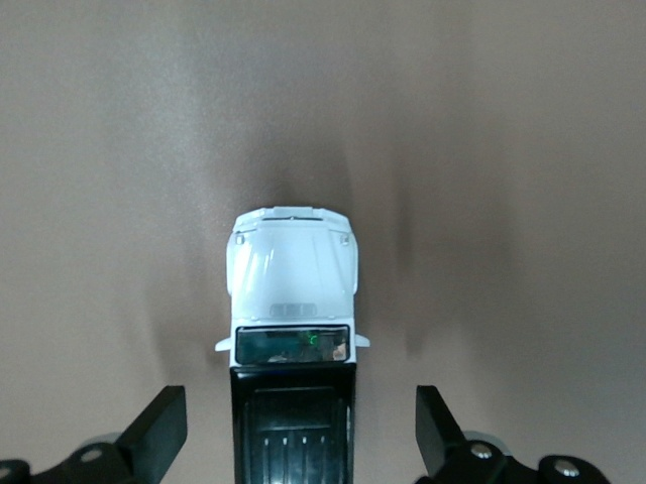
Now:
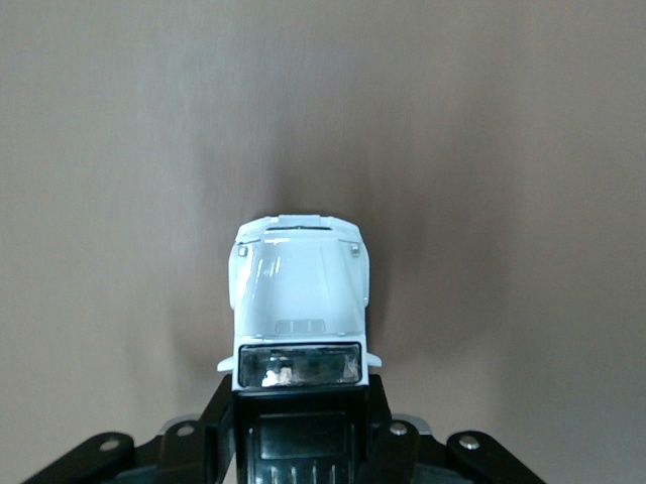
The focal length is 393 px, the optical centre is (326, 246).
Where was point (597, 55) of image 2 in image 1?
[534, 66]
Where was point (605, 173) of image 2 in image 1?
[561, 170]
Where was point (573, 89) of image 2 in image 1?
[518, 99]
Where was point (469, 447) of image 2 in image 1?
on the gripper
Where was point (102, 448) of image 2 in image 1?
on the gripper
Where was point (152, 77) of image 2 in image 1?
[134, 153]
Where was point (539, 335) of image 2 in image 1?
[525, 326]
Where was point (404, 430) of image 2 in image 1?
on the gripper
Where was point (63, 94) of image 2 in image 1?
[57, 182]
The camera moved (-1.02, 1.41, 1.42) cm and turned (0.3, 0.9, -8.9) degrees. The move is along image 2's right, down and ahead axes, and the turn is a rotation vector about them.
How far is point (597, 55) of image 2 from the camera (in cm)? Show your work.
In image 1: (534, 66)
Lens distortion: small
Without the rotation = (534, 66) rotated by (-0.3, -0.9, 8.9) degrees = (551, 103)
Shift in y = 103 − 55 = 48 px
Pixels from centre = 103 − 246 = -143 px
Depth = (focal length × move down − pixels from centre × move ahead) ÷ shift = (393 × 1.41 − (-143) × 1.42) ÷ 48 = (554.13 − (-203.06)) ÷ 48 = 757.19 ÷ 48 = 15.8 cm
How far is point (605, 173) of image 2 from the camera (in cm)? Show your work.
In image 1: (561, 170)
Lens distortion: small
Without the rotation = (561, 170) rotated by (-0.3, -0.9, 8.9) degrees = (561, 209)
Shift in x = 561 − 605 = -44 px
Pixels from centre = 561 − 326 = 235 px
Depth = (focal length × move right − pixels from centre × move ahead) ÷ shift = (393 × (-1.02) − 235 × 1.42) ÷ (-44) = (-400.86 − 333.7) ÷ (-44) = -734.56 ÷ (-44) = 16.7 cm
